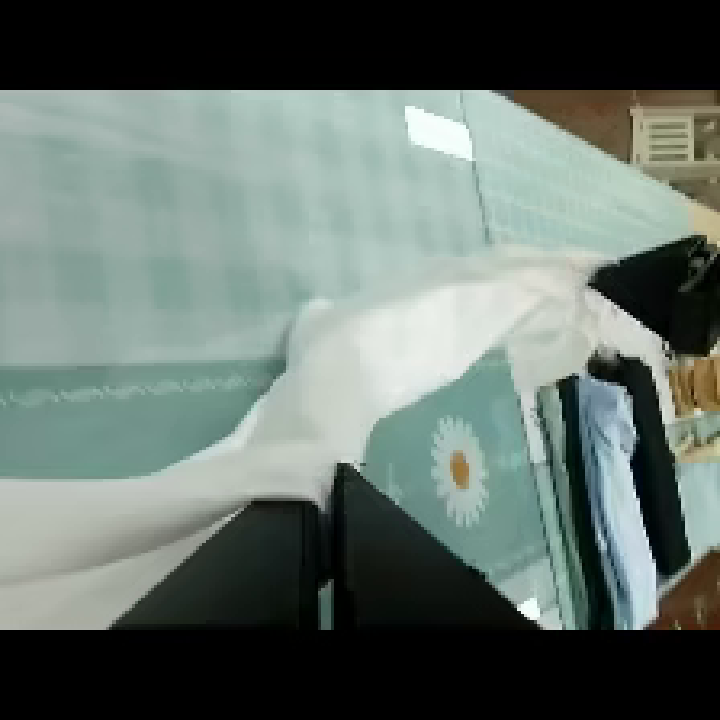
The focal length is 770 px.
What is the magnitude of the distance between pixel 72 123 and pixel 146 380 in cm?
19.6

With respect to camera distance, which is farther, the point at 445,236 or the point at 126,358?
the point at 445,236

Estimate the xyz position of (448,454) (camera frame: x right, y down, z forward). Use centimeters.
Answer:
(12.8, 9.3, 87.0)

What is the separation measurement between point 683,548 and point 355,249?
0.835 metres

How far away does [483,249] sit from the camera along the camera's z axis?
1.042 metres

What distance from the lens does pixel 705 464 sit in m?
1.652

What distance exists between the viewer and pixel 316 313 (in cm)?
71.6

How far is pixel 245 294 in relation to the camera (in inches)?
26.29

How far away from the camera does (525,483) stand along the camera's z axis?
3.286 ft

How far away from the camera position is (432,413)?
86.1cm

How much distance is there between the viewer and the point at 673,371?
5.208 ft

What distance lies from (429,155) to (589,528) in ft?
1.786

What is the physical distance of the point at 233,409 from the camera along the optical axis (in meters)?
0.627

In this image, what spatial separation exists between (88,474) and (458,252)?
0.610 meters

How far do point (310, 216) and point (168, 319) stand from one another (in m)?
0.225

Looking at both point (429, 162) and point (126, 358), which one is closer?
point (126, 358)

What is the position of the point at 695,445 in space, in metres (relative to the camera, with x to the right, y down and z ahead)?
(0.757, 0.152, 1.618)

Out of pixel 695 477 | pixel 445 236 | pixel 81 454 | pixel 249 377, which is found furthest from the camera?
pixel 695 477

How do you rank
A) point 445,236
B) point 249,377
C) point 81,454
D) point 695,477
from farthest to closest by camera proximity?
1. point 695,477
2. point 445,236
3. point 249,377
4. point 81,454

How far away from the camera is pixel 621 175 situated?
1611mm

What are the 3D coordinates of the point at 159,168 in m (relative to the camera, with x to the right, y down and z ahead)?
(-0.141, -0.164, 0.619)

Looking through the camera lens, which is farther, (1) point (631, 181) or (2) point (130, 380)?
(1) point (631, 181)

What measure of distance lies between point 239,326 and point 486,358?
436mm
